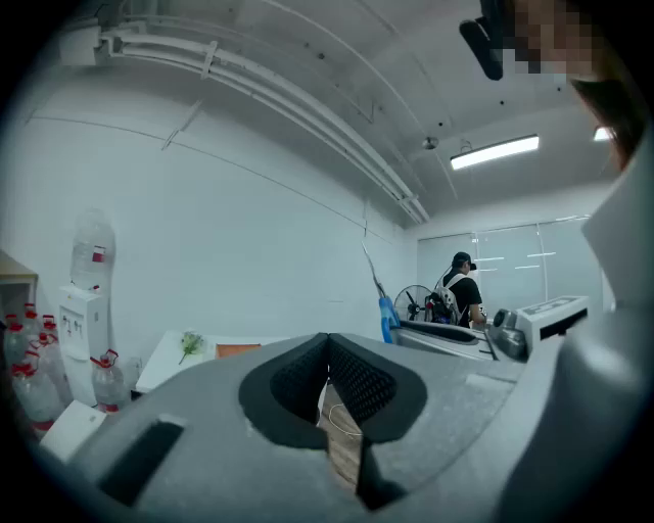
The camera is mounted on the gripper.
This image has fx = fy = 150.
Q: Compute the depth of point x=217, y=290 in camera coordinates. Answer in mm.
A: It's about 1052 mm away.
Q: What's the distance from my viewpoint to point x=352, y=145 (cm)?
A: 159.8 cm or so.
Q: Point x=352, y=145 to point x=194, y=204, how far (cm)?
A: It comes to 176.0 cm.
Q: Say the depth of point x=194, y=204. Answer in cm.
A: 97.1 cm or so.
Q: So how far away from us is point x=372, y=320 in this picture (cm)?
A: Looks like 229.7 cm.
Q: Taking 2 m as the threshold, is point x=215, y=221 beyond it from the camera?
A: no
